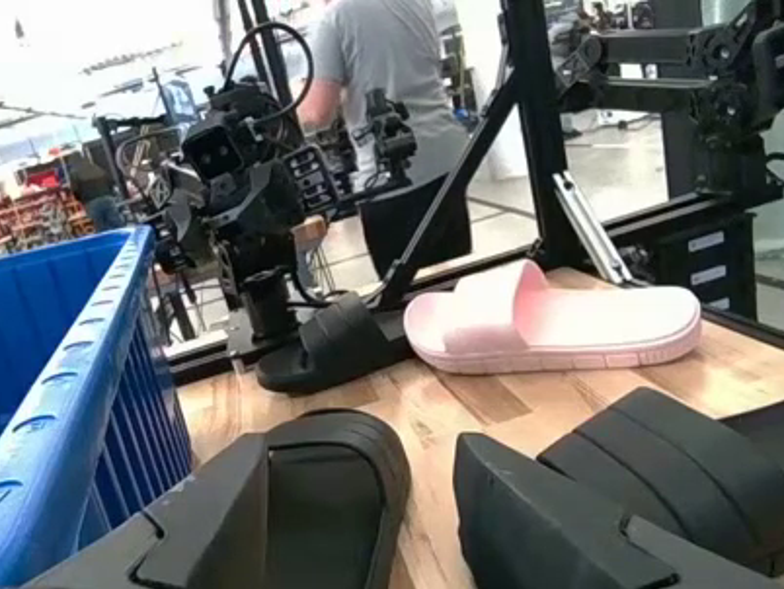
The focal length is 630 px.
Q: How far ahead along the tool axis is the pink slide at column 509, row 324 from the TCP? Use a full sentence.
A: Measured along the approach axis, the fingertips are short of the pink slide at column 509, row 324 by 404 mm.
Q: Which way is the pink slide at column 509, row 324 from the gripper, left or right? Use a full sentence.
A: To reach the pink slide at column 509, row 324, the hand has to go right.
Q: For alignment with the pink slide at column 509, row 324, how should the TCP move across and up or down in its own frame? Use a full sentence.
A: Aligning the claw with the pink slide at column 509, row 324 in the gripper's frame takes 148 mm to the right and 98 mm down.
